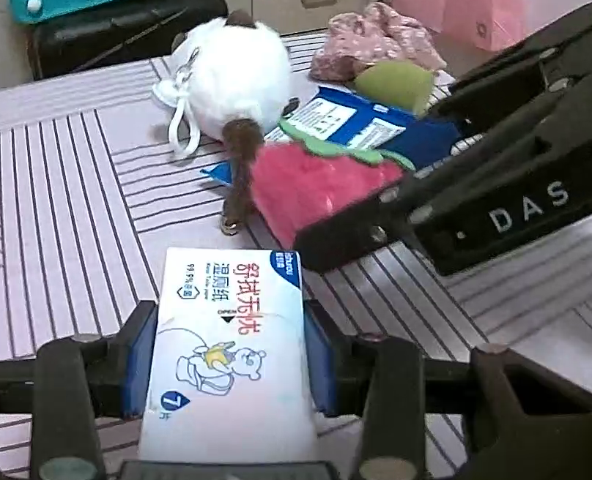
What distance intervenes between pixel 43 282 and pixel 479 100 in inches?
8.38

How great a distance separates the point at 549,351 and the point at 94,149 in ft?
0.931

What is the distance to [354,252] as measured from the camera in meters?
0.179

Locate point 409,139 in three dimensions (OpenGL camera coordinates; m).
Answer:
(0.047, 0.040, -0.219)

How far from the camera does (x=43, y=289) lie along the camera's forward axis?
0.240 metres

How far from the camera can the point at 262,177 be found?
21.4cm

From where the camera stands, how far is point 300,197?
20.1cm

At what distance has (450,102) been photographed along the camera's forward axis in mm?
212

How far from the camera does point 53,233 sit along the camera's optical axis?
268 millimetres

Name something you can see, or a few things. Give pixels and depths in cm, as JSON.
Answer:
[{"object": "striped tablecloth", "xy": [71, 189], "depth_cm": 29.6}, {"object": "cartoon bear", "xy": [220, 358], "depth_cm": 13.8}]

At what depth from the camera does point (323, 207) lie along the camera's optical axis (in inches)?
7.72

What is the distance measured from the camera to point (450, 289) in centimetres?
25.8

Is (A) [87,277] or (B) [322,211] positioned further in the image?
(A) [87,277]

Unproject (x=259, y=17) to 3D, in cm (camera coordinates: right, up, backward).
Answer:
(-7.5, 50.9, -117.5)

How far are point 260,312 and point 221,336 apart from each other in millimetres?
14

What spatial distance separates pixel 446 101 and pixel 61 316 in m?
0.192

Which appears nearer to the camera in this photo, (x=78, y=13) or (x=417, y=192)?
(x=417, y=192)

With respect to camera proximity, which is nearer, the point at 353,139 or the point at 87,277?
the point at 87,277
